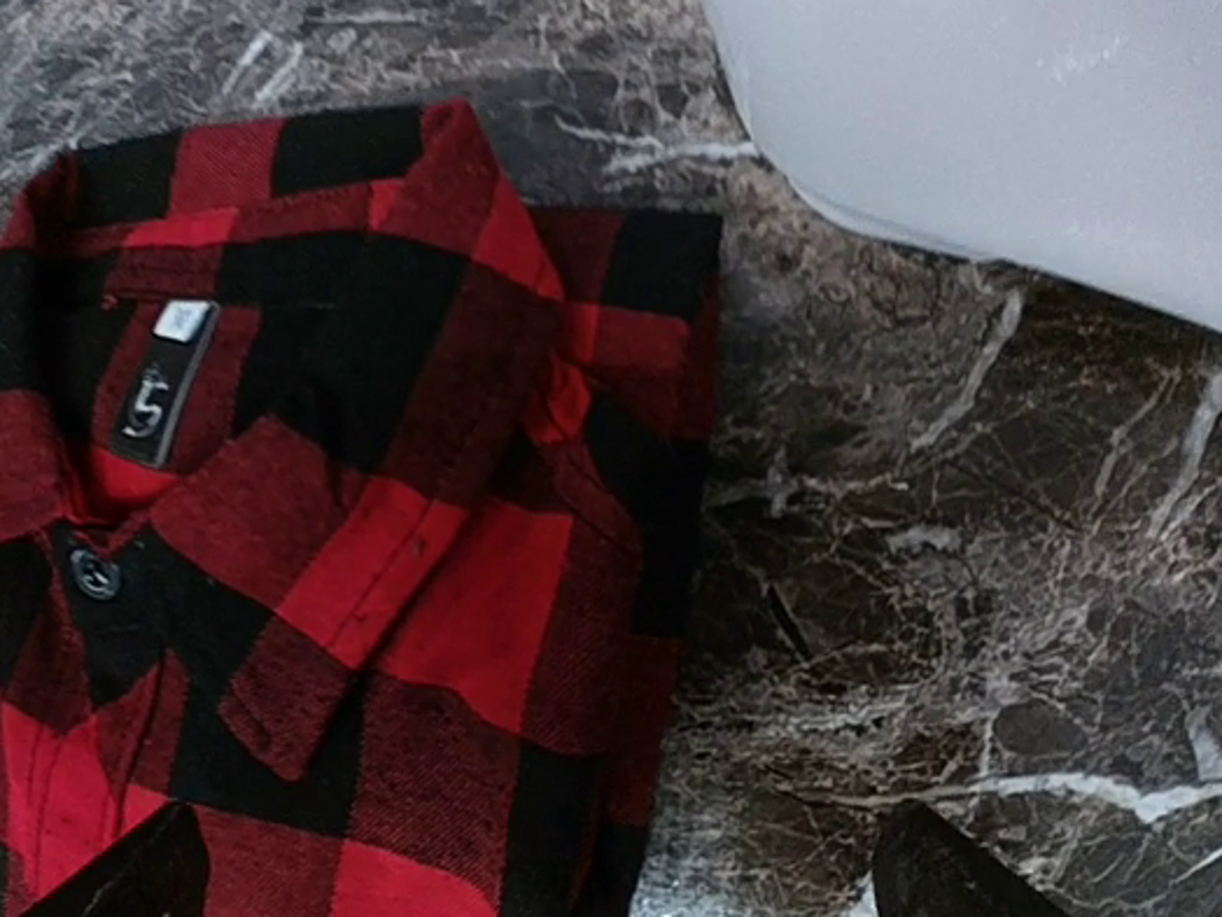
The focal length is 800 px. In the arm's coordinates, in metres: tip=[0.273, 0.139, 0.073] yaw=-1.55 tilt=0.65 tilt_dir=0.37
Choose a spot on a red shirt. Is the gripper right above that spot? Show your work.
Red shirt: at (288, 463)
Spot straight below the gripper: (587, 798)
Gap right in the picture ≈ -0.049 m
Gap up in the picture ≈ 0.056 m
Picture right, in the arm's axes = (cos(yaw), sin(yaw)) = (cos(-1.55), sin(-1.55)) = (0.021, -1.000)
Picture up, in the arm's axes = (-sin(yaw), cos(yaw)) = (1.000, 0.021)
Move = gap right * picture right + gap up * picture up = -0.049 * (0.021, -1.000) + 0.056 * (1.000, 0.021) = (0.055, 0.050) m
Target = tip + move = (0.273, 0.139) + (0.055, 0.050) = (0.328, 0.189) m
Distance to move = sqrt(0.055^2 + 0.050^2) = 0.074 m
Lined up (within 0.02 m)? 0.074 >= 0.02, so no
